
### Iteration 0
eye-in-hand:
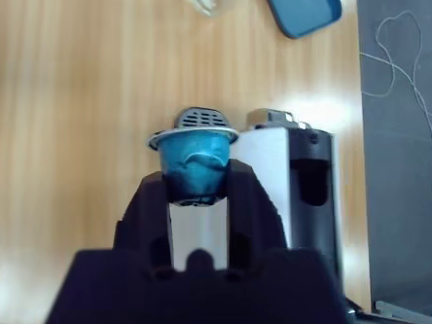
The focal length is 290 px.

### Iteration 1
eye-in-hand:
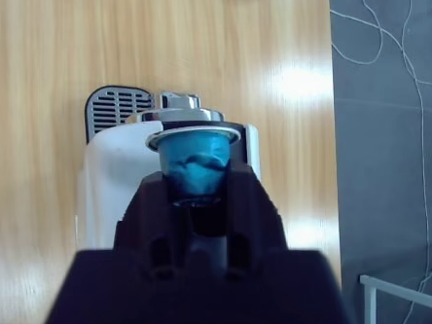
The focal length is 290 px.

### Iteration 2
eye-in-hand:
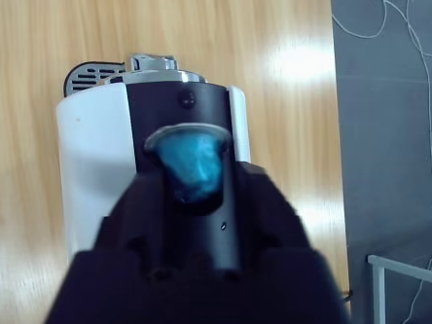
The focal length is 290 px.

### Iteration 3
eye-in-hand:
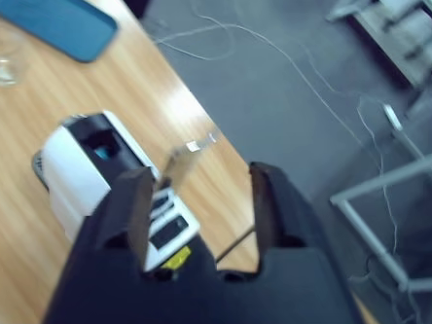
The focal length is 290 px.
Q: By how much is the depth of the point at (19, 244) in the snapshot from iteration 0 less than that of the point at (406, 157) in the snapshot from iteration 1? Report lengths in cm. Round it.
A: 166 centimetres
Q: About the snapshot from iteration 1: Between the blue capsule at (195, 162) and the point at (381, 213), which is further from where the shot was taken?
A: the point at (381, 213)
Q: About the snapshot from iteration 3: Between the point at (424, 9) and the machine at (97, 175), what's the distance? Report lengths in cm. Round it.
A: 395 centimetres
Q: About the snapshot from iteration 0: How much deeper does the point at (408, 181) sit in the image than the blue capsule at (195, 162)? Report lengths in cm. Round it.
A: 185 centimetres
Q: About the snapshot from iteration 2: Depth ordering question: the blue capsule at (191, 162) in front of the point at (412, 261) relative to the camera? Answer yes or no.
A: yes
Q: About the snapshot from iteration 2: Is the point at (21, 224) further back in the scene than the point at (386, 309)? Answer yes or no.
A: no
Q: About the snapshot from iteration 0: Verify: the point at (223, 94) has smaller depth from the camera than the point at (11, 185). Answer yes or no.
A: no
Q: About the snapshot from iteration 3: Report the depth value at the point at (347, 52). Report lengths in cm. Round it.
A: 304 centimetres
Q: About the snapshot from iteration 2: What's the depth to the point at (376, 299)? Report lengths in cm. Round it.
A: 164 centimetres
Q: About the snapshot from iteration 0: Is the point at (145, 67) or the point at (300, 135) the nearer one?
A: the point at (300, 135)
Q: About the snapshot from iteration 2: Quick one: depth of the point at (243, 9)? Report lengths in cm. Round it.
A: 40 centimetres
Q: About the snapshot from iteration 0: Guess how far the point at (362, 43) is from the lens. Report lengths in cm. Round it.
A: 189 centimetres
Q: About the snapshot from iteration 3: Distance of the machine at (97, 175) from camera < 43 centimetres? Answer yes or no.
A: yes
